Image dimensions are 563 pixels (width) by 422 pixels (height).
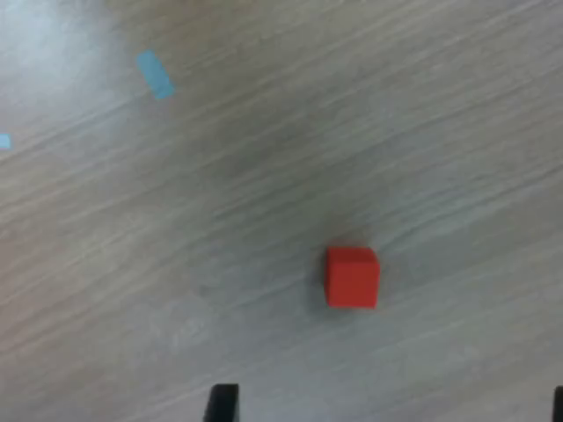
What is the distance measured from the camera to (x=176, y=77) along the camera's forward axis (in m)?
0.276

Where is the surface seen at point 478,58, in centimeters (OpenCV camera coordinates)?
(10.1, -7.9, 27.9)

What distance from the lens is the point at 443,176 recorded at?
29.4 centimetres

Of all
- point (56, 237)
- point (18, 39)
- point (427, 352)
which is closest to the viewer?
point (18, 39)

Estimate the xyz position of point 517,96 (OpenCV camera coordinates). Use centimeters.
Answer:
(12.4, -6.1, 28.5)

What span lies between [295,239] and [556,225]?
14.6 cm

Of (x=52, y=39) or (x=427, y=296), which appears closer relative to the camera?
(x=52, y=39)

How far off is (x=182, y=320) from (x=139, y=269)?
3.9 centimetres

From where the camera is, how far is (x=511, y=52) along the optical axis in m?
0.279

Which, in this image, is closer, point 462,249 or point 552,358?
point 462,249

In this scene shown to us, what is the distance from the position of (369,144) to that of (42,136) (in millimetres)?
171

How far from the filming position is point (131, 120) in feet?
0.921

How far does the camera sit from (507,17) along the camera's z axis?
274mm

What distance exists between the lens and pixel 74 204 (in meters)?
0.291

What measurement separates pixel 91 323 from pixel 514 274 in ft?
0.800

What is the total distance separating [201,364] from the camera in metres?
0.319

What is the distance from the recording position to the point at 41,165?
0.935 feet

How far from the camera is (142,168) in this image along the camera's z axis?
0.287 meters

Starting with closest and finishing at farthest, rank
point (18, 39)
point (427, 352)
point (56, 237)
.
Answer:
point (18, 39) → point (56, 237) → point (427, 352)

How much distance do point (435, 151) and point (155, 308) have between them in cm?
17.9

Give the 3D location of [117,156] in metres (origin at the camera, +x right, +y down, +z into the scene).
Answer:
(-0.086, -0.029, 0.285)

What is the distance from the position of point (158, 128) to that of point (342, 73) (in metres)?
0.100

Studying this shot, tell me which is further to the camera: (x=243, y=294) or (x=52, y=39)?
(x=243, y=294)
